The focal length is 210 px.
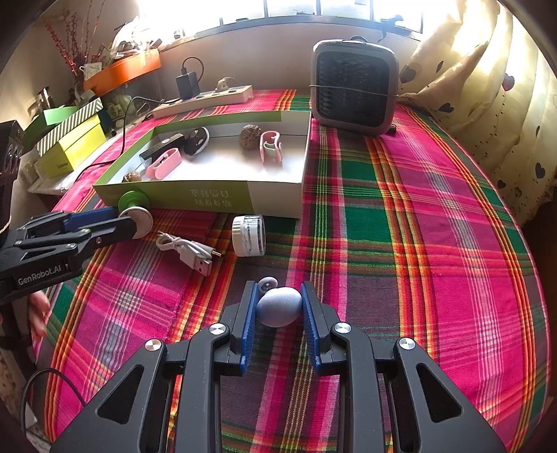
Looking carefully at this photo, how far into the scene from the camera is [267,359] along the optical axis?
0.104 meters

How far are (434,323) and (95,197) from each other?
0.405 m

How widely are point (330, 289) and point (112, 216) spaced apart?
20.6 centimetres

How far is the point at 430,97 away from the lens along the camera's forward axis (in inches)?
12.52

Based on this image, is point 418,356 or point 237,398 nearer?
point 418,356

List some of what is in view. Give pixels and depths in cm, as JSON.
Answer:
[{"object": "bluish egg", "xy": [278, 306], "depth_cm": 10.2}]

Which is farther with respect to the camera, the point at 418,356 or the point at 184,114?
the point at 184,114

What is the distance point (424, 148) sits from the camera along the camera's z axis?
23.9cm

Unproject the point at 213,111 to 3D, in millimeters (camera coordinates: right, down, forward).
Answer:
(-128, -249, 373)

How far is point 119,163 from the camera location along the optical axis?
0.702ft

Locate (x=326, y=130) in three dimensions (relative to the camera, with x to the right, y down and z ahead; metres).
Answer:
(0.069, -0.142, 0.266)

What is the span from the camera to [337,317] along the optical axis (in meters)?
0.087

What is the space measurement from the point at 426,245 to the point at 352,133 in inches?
7.39

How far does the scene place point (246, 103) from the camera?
1.267ft

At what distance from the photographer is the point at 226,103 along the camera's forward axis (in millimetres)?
393

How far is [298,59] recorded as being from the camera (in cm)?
42.3

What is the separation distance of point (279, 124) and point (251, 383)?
0.864 ft

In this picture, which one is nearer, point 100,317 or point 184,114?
point 100,317
